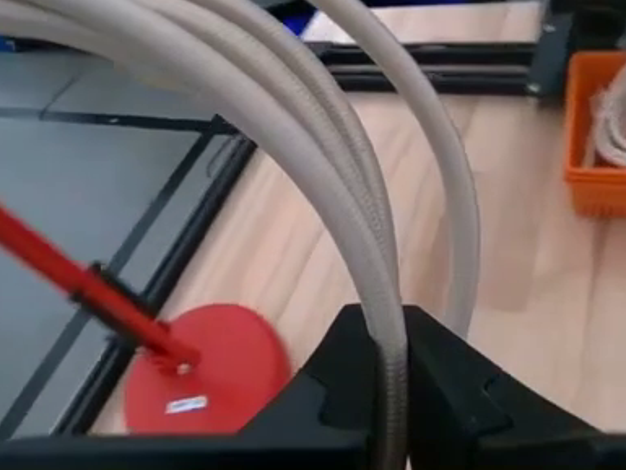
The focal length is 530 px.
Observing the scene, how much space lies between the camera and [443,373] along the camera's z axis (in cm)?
7.4

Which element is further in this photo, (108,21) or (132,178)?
(132,178)

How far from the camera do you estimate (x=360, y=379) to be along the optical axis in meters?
0.073

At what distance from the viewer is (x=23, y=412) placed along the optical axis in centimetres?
163.1

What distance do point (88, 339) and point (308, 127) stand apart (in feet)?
6.025

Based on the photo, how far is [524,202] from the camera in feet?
1.611

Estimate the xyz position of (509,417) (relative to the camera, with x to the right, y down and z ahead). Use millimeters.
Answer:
(23, 22, 61)

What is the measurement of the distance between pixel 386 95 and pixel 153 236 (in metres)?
1.490

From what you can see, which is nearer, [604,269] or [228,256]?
[604,269]

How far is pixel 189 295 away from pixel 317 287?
13.8 centimetres

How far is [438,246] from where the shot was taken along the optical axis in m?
0.490

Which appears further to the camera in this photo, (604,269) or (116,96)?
(116,96)

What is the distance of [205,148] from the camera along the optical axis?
2.202 meters

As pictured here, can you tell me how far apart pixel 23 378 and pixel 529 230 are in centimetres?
173.9

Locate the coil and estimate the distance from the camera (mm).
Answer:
[381,327], 89 mm

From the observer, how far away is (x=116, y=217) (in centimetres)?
209.4

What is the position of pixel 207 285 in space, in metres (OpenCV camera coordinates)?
(-0.108, 0.052, 0.545)

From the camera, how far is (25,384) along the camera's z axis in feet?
5.572
